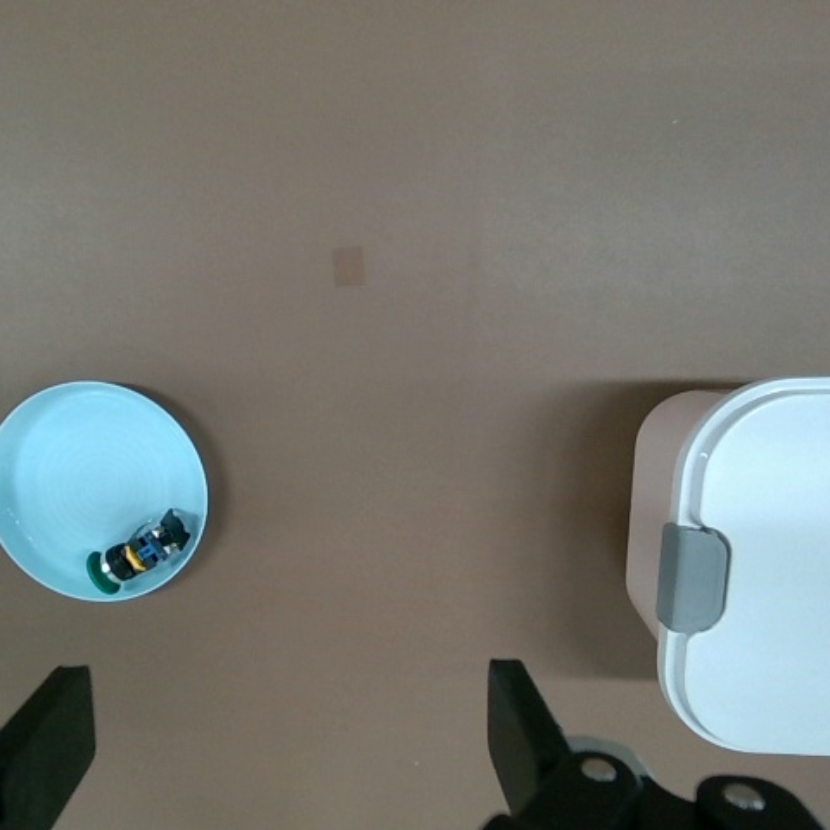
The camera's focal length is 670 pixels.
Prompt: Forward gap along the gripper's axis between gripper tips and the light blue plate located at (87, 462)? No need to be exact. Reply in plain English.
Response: The forward distance from the fingertips along the tool axis to the light blue plate located at (87, 462) is 39 cm.

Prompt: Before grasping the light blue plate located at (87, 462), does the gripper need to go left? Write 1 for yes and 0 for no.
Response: 1

